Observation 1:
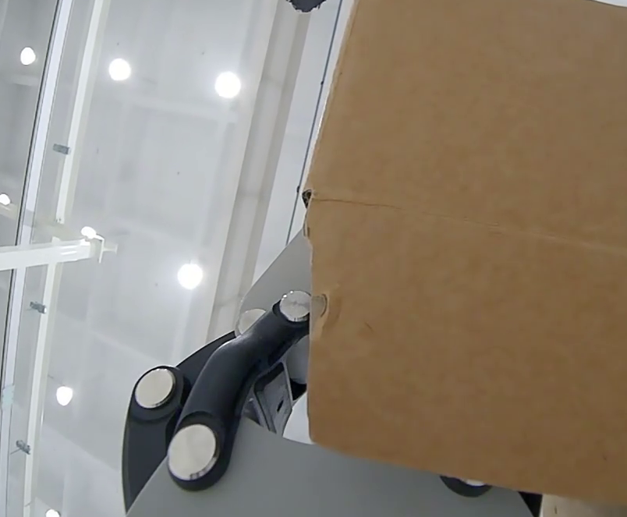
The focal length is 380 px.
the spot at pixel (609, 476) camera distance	5.3 cm
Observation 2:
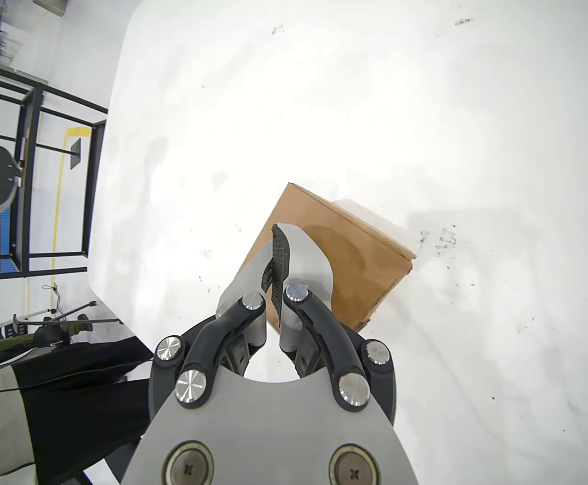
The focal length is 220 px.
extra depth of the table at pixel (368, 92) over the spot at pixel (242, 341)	10.0 cm
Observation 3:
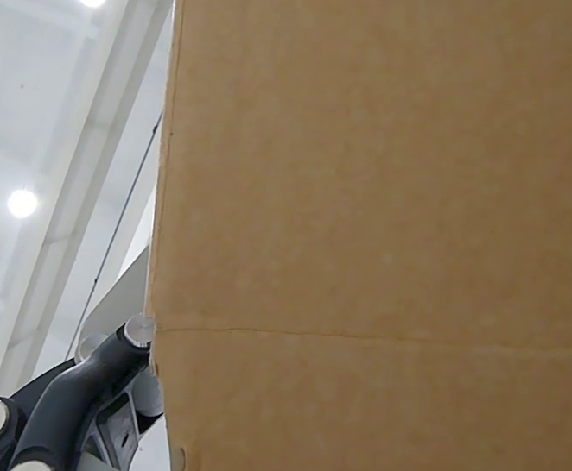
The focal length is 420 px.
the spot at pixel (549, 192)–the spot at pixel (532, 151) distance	0.7 cm
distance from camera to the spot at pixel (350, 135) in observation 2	18.9 cm
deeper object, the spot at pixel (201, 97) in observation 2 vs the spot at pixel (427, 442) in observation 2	The spot at pixel (201, 97) in observation 2
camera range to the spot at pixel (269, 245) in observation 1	301.8 cm
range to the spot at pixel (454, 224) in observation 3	7.2 cm
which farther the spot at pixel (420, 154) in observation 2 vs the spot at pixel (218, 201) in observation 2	The spot at pixel (218, 201) in observation 2
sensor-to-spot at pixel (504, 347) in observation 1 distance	5.9 cm
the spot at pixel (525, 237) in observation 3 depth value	7.3 cm
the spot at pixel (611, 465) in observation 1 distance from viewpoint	5.3 cm
